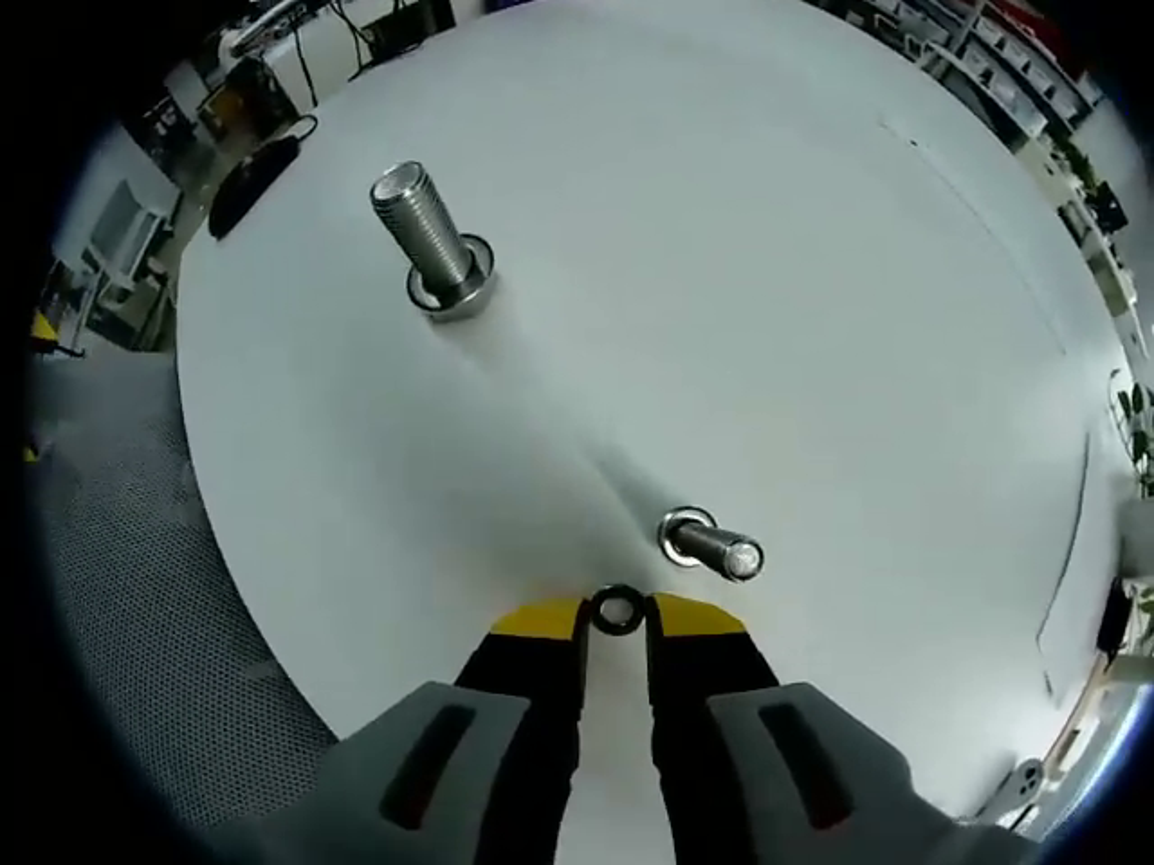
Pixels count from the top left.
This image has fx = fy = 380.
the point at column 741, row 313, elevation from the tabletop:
0.0 in
